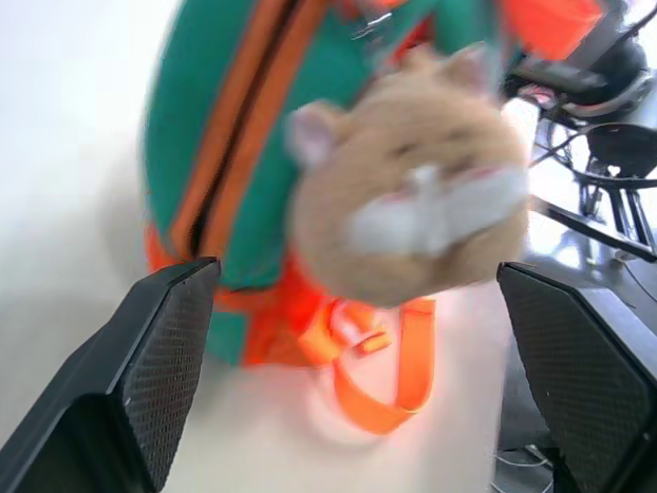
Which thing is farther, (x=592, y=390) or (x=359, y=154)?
(x=359, y=154)

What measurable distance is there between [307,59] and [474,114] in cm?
5.2

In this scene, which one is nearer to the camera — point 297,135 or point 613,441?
point 613,441

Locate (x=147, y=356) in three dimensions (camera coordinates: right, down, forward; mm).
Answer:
(-28, 17, 64)

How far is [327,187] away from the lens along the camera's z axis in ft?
0.384

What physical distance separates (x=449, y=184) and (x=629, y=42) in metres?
0.281

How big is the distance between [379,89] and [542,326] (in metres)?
0.082

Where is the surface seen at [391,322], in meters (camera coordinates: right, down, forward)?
(0.046, 0.056, 0.305)

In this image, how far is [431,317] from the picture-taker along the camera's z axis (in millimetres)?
313

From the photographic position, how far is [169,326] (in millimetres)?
72

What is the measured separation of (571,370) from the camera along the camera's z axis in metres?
0.073

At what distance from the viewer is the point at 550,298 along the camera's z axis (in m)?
0.080

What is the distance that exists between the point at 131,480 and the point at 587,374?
0.247 feet

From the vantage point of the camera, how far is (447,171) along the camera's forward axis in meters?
0.112

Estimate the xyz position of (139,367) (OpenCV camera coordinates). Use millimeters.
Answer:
(-28, 18, 62)

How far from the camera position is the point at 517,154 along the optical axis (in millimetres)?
110

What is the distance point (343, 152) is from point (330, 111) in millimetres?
13

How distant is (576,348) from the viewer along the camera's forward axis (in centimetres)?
7.2

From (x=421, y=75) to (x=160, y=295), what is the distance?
9.6 cm

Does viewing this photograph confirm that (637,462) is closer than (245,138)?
Yes

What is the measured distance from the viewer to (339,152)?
117mm
